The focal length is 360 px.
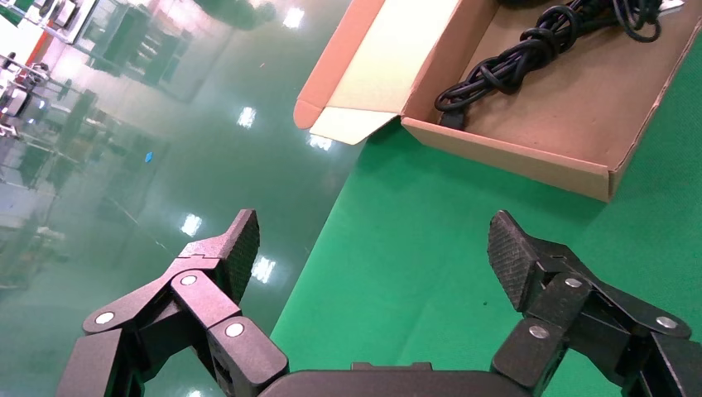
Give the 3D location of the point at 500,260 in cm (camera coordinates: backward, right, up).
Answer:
(-14.8, 6.1, -2.4)

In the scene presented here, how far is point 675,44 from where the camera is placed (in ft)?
0.92

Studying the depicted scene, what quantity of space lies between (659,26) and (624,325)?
1.028 feet

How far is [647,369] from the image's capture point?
8.7 centimetres

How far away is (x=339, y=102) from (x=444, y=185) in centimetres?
20.2

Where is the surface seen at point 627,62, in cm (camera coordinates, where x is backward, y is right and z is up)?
(-29.5, 22.8, 11.6)

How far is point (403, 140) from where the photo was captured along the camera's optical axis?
1.303 ft

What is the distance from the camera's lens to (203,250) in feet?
0.41

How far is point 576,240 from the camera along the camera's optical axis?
28.0 centimetres

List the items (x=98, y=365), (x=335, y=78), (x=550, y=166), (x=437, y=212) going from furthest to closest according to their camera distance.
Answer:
(x=335, y=78), (x=437, y=212), (x=550, y=166), (x=98, y=365)

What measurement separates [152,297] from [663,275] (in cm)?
30.7

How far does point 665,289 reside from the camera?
0.24 m

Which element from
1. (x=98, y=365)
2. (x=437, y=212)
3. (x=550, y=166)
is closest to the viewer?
(x=98, y=365)

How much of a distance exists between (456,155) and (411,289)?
138mm

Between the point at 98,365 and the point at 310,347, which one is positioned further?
the point at 310,347

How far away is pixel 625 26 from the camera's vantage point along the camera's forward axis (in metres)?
0.29

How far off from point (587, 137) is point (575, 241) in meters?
0.09

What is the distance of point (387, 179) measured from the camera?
1.287 feet

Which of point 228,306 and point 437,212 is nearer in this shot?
point 228,306

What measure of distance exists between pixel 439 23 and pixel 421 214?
23.0 centimetres

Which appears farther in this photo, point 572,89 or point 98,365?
point 572,89

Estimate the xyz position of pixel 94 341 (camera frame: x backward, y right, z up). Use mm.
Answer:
(-83, -60, -32)

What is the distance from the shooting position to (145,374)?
0.10m
